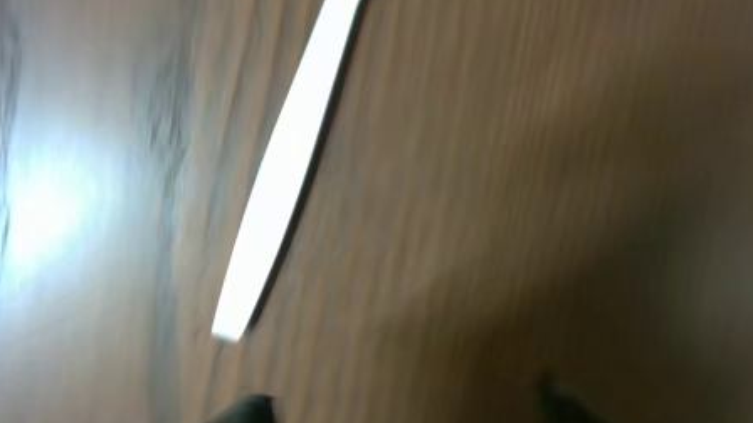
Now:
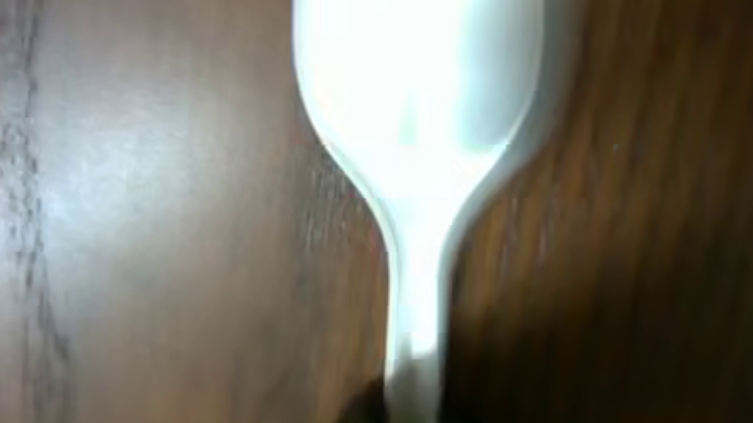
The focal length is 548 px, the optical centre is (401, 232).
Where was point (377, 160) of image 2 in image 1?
out of view
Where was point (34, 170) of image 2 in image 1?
out of view
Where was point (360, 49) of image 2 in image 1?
out of view
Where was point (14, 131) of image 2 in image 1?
out of view
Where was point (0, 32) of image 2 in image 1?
out of view
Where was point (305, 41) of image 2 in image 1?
out of view
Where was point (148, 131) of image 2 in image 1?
out of view
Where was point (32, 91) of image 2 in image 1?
out of view
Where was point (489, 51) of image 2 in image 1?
out of view
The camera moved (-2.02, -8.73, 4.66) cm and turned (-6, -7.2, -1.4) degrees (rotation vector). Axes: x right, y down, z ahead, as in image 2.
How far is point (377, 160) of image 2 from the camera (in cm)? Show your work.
In image 1: out of view, so can't triangulate
Depth by eye ≈ 8.5 cm
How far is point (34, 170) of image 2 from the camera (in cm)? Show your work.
In image 1: out of view, so can't triangulate
Depth by eye ≈ 8.7 cm
